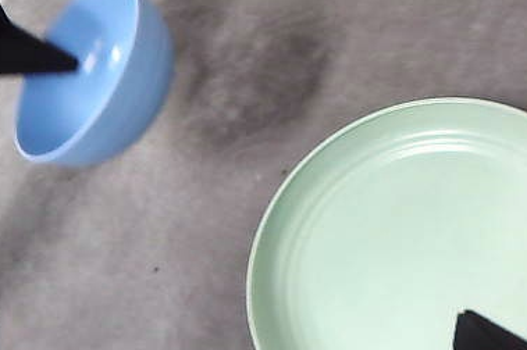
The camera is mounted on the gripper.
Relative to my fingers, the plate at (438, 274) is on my right.
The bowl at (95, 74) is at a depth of 458 mm.
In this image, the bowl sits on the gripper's left.
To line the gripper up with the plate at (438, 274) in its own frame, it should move 116 mm to the right and 98 mm down.
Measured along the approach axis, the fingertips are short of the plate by 195 mm.
